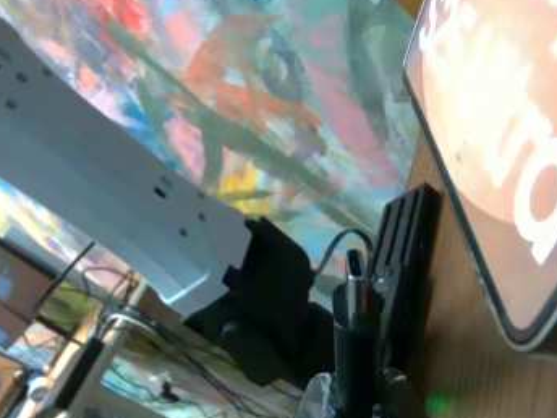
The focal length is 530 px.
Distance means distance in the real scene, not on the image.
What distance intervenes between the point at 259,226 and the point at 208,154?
0.884 metres

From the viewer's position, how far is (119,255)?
0.334 metres

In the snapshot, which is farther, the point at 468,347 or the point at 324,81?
the point at 324,81

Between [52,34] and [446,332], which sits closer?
[446,332]

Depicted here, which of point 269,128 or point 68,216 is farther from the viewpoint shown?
point 269,128

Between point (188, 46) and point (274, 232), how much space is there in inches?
28.59

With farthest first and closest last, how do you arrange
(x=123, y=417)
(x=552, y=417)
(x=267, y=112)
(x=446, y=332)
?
(x=123, y=417)
(x=267, y=112)
(x=446, y=332)
(x=552, y=417)

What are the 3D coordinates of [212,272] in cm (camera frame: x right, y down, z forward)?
(-4.0, 4.1, 34.0)

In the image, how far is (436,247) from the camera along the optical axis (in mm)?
468

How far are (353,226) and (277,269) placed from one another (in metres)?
0.887

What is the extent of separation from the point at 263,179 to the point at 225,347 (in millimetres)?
887

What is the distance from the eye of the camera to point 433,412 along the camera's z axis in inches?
13.96

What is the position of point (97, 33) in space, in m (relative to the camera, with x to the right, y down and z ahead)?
(-0.344, -0.339, 1.073)

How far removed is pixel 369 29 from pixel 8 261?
1.500 m

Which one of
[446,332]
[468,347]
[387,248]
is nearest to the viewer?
[468,347]

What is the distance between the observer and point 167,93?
3.700ft

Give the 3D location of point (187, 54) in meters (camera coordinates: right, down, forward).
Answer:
(-0.168, -0.291, 1.026)

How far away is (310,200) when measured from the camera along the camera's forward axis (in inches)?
48.18

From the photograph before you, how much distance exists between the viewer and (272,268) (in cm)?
36.7

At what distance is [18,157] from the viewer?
297 millimetres

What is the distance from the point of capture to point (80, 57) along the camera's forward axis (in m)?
1.144

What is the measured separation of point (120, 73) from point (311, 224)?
21.13 inches

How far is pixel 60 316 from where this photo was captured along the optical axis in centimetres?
238.7
